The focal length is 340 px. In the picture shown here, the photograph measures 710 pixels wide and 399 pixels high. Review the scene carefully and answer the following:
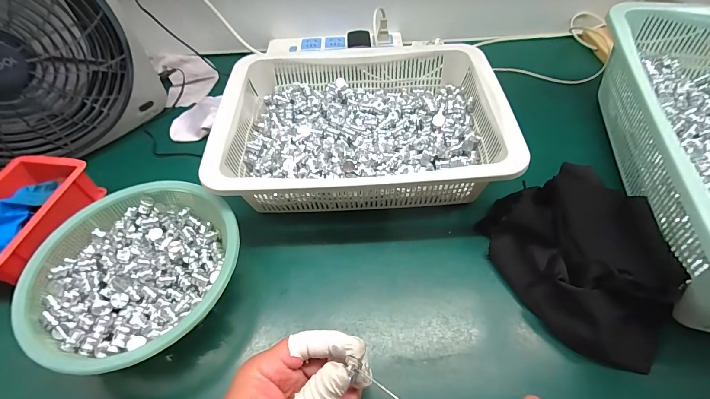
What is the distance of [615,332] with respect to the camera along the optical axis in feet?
0.933

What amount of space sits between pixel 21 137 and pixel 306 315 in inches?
16.75

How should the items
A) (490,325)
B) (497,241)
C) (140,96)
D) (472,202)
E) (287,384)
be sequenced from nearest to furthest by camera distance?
(287,384)
(490,325)
(497,241)
(472,202)
(140,96)

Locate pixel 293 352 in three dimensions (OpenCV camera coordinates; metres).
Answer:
(-0.045, 0.113, 0.253)

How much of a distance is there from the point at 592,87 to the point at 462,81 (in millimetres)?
219

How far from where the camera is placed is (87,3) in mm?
405

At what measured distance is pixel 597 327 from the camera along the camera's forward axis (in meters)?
0.284

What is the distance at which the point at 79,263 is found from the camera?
13.31 inches

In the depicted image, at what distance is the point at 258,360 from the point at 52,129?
442mm

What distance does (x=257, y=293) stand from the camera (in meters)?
0.380

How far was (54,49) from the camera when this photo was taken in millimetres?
413

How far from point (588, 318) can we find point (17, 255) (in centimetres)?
53.9

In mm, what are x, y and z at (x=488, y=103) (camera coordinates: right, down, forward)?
(155, -111, 399)

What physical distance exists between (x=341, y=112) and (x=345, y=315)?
0.257 metres

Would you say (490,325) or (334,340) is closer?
(334,340)

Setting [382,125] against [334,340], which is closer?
[334,340]

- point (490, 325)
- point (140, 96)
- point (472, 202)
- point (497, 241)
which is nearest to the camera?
point (490, 325)

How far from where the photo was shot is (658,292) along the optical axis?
10.71 inches

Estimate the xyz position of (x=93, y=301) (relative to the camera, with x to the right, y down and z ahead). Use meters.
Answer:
(-0.242, 0.095, 0.319)

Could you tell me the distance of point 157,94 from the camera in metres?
0.531

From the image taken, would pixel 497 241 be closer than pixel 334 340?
No

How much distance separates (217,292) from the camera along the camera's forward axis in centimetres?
29.9

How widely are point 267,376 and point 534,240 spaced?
0.285 meters
